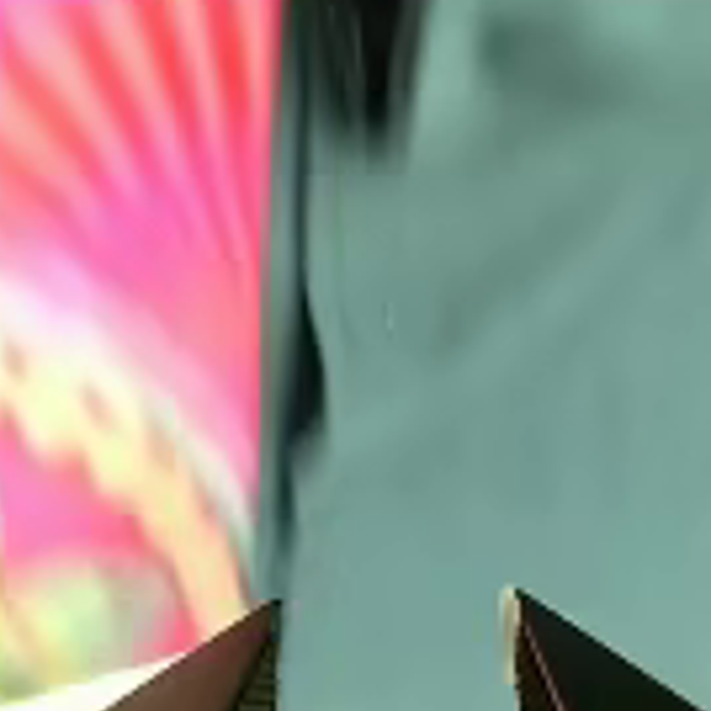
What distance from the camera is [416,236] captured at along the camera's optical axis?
281mm

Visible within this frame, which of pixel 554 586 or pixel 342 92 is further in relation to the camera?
pixel 554 586

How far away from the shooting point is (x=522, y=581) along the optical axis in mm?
349

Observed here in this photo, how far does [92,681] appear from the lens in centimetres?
28.4

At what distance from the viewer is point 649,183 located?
12.30 inches

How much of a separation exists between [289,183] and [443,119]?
1.47 inches

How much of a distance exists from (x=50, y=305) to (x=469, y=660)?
0.170 m

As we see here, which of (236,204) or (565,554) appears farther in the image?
(565,554)

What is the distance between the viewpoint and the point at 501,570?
34.3 centimetres

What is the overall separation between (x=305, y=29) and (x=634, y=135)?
0.094 metres

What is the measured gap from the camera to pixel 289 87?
252mm

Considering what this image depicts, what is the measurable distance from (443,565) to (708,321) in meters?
0.098

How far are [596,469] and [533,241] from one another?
78 mm

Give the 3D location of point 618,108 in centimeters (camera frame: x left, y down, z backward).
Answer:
(-6.1, -5.7, -29.7)

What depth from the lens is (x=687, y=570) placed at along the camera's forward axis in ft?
1.279

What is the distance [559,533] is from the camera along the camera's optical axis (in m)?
0.350

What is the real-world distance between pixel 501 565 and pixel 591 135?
0.118 m

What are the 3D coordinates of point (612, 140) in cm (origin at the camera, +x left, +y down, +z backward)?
(-6.0, -5.0, -30.0)

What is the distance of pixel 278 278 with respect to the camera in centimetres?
26.7

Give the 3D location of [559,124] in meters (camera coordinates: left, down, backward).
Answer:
(-0.046, -0.052, -0.290)
